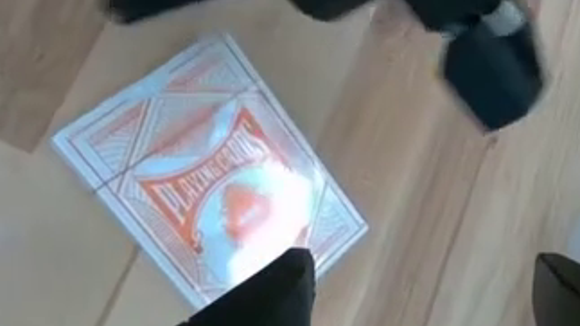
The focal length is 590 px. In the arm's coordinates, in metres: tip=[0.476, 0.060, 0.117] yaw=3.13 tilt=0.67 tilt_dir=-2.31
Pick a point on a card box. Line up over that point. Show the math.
Card box: pixel (209, 188)
Spot straight below the gripper: (242, 259)
Gap right in the picture ≈ -0.013 m
Gap up in the picture ≈ 0.026 m
Picture right, in the arm's axes = (cos(yaw), sin(yaw)) = (cos(3.13), sin(3.13)) = (-1.000, 0.012)
Picture up, in the arm's axes = (-sin(yaw), cos(yaw)) = (-0.012, -1.000)
Move = gap right · picture right + gap up · picture up = -0.013 · (-1.000, 0.012) + 0.026 · (-0.012, -1.000) = (0.013, -0.026) m
Target = tip + move = (0.476, 0.060) + (0.013, -0.026) = (0.489, 0.034) m
Length of the move = √(0.013² + (-0.026)²) = 0.029 m
Lined up already (within 0.02 m)? 0.029 ≥ 0.02, so no
